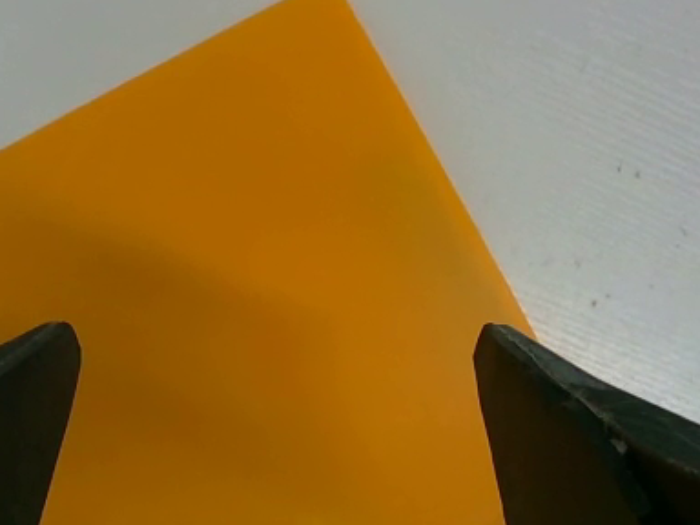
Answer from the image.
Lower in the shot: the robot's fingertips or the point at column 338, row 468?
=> the point at column 338, row 468
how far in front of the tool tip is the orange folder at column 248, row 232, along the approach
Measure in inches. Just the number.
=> 4.4
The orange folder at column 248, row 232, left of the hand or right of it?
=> left
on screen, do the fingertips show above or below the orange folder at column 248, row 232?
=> below
